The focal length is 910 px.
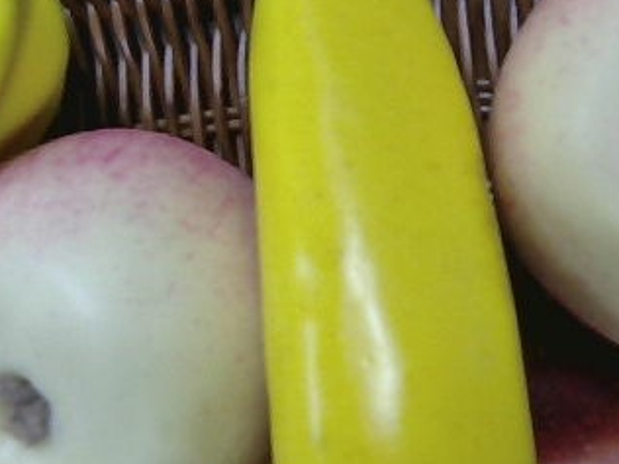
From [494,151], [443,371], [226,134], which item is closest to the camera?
[443,371]

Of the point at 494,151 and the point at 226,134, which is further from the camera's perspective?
the point at 226,134

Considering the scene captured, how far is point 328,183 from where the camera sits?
0.130m

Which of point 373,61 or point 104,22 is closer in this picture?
point 373,61

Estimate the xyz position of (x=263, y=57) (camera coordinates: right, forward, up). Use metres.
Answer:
(-0.007, 0.145, 0.028)

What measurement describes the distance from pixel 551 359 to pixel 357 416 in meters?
0.070

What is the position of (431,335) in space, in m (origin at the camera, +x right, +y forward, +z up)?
(0.017, 0.125, -0.014)

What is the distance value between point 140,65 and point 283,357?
10.7cm

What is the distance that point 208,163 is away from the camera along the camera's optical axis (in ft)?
0.573

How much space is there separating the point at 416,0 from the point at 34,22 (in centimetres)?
7.1

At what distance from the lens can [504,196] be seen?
5.84 inches

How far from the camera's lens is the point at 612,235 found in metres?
0.134

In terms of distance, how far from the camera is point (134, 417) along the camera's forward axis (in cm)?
15.0

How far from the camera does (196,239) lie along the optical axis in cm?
15.6

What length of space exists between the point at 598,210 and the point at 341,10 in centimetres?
5.0

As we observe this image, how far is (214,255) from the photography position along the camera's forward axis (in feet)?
0.512

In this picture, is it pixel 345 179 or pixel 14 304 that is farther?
pixel 14 304

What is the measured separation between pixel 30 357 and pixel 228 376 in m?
0.032

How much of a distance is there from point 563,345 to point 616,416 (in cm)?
2.0

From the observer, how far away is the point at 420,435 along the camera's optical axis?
0.122 metres

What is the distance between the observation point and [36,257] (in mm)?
151

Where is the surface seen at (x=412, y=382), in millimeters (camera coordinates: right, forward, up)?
(14, 123, -20)

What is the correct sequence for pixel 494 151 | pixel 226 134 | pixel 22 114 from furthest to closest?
pixel 226 134 > pixel 22 114 > pixel 494 151
